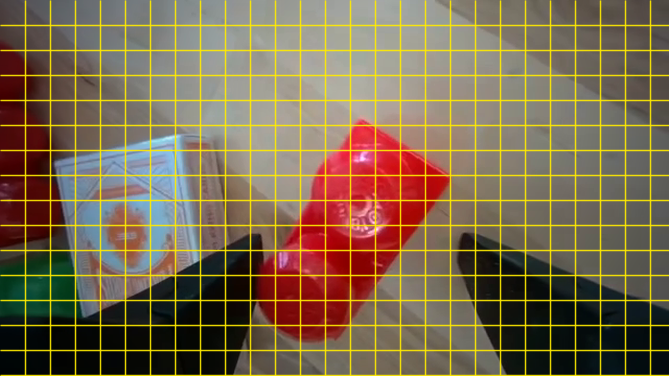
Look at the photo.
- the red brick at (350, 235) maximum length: 6.2 cm
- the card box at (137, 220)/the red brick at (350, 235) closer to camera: the red brick
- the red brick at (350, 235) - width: 3.0 cm
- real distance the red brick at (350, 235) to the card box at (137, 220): 8.9 cm
